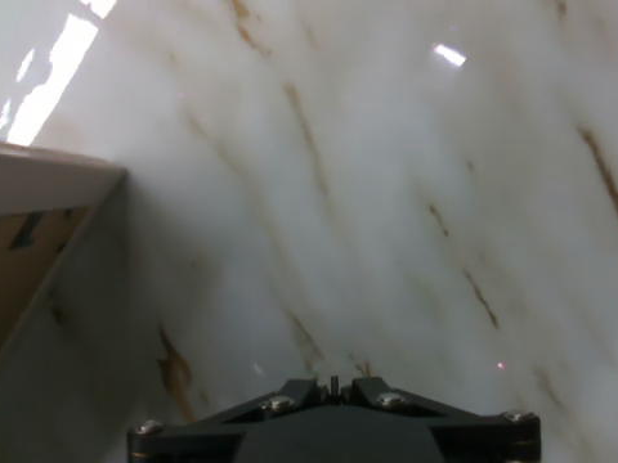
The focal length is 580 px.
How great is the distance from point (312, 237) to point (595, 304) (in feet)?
0.552

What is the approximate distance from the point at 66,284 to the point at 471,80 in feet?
0.906

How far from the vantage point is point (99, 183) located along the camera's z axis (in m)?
0.333

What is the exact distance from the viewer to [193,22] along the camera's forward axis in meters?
0.368

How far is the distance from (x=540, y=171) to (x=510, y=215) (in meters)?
0.031

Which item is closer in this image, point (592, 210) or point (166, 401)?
point (592, 210)

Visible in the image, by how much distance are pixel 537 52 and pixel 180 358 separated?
0.280 metres

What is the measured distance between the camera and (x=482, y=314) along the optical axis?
33.4 cm

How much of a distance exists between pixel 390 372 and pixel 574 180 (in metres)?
0.155

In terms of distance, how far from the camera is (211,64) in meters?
0.365

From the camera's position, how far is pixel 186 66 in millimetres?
367

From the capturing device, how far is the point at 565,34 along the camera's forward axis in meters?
0.335

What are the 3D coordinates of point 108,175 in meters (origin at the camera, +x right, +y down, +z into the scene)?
(-0.114, -0.032, 0.341)

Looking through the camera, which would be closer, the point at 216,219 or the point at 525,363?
the point at 525,363

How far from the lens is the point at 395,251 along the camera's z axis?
0.343m

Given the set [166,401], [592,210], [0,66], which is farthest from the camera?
[0,66]

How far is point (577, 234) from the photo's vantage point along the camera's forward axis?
0.329 meters

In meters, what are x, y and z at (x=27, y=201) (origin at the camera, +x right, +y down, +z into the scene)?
(-0.115, -0.013, 0.248)

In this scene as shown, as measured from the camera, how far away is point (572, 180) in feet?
1.084

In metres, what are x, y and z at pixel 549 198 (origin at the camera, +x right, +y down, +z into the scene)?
(0.140, -0.019, 0.332)

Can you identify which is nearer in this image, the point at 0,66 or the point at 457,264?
the point at 457,264

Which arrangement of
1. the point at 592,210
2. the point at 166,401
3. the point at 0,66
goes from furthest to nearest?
the point at 0,66 > the point at 166,401 > the point at 592,210

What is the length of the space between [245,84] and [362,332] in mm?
167
